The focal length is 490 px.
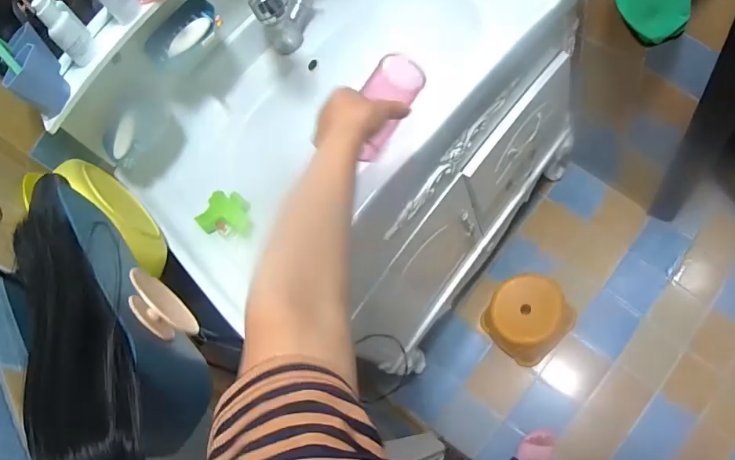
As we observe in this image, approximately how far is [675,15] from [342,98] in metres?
0.541

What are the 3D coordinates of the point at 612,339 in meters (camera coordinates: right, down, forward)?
(0.629, 0.291, 1.127)

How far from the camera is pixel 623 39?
32.49 inches

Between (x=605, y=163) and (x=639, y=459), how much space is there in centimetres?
83.5

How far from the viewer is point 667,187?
105.9 cm

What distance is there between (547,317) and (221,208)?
78.3 centimetres

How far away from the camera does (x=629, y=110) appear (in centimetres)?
98.1

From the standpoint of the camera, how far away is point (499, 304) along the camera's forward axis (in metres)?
1.151

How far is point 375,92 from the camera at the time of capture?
55.3 centimetres

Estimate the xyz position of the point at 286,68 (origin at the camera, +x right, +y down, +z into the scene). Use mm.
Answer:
(-165, -295, 866)

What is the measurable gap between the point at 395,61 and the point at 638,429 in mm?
1075

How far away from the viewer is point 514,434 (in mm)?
1176

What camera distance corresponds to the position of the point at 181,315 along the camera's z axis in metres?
0.374

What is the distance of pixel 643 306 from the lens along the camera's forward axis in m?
1.119

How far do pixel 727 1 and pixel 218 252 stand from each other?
0.883 m

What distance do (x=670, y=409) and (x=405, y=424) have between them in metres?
0.704

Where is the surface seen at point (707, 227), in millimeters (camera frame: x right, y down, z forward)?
(925, -13, 1099)

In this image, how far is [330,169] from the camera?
404mm
